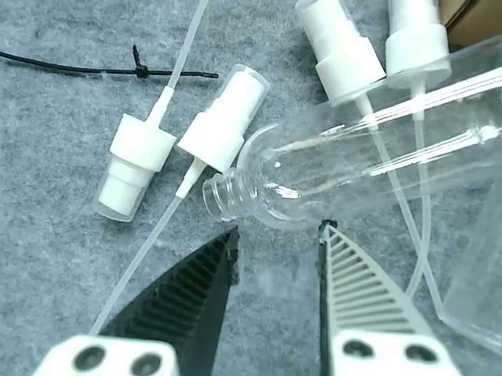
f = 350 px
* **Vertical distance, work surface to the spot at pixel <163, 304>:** 0.06 m
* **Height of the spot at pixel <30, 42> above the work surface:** 0.00 m
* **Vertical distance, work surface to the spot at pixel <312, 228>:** 0.00 m
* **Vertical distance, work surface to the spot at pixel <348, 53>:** 0.02 m
